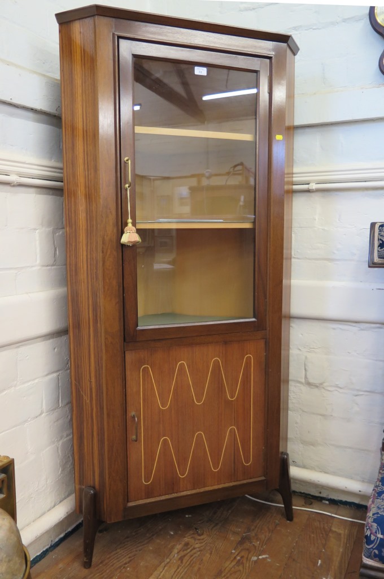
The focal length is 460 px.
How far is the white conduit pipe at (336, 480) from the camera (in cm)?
163.4
